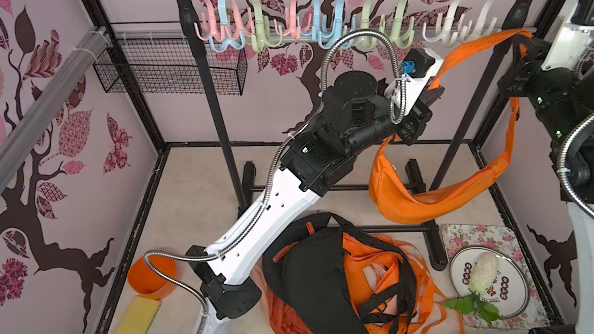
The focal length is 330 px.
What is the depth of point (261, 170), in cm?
116.1
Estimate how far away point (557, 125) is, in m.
0.425
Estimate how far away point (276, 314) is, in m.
0.775
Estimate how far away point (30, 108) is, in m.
0.680
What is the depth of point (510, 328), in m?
0.823
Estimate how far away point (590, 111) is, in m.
0.383
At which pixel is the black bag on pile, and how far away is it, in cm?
(350, 286), 86.5 cm
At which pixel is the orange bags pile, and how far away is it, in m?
(325, 288), 0.774 m
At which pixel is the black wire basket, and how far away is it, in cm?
(157, 68), 123.5 cm
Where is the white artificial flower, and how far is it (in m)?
(484, 273), 0.866 m
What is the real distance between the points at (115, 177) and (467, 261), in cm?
104.3
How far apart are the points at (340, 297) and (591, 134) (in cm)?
56.3
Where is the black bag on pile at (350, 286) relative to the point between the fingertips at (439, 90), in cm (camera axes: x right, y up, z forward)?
-11.1, -43.1, 30.1
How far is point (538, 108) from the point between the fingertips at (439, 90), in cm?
15.1
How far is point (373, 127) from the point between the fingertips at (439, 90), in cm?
16.0
